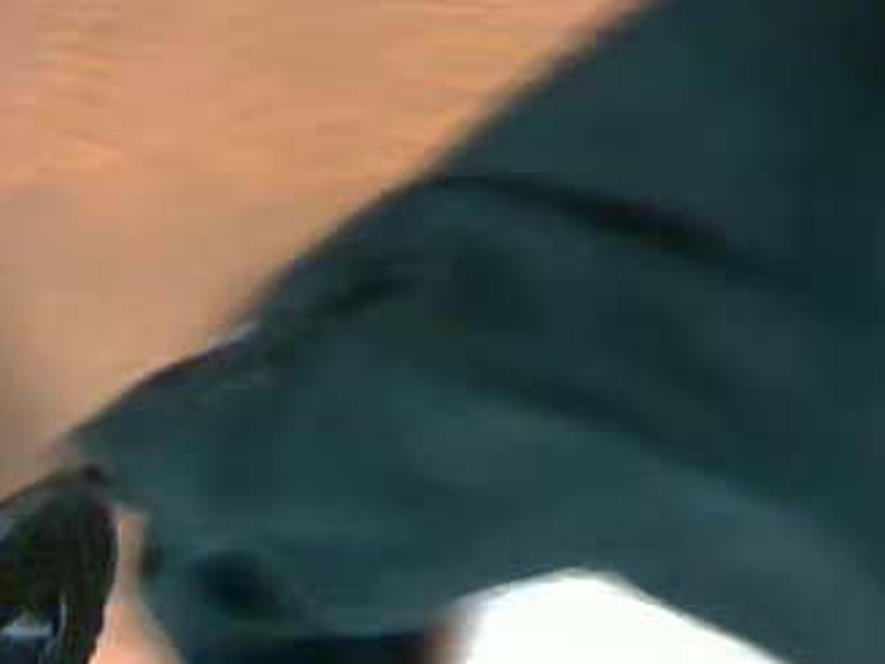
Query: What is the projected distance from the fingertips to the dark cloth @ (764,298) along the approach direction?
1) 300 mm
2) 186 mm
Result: 2) 186 mm
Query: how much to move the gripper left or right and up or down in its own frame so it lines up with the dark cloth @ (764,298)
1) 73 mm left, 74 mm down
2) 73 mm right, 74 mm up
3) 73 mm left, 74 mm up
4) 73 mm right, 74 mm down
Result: 4) 73 mm right, 74 mm down
